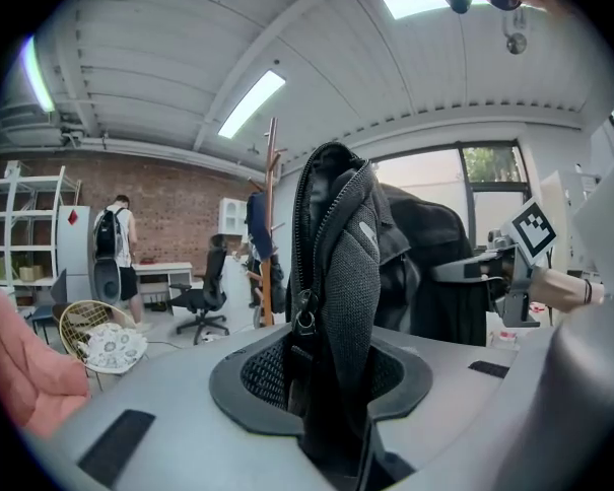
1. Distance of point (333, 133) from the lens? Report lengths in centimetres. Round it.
About 210 centimetres
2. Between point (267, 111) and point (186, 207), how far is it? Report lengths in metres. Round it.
About 2.03 metres
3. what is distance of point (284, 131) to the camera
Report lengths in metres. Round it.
About 2.09 metres
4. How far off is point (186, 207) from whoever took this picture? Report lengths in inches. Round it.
About 90 inches
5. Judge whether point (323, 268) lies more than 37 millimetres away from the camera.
Yes
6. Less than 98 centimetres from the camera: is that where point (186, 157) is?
No
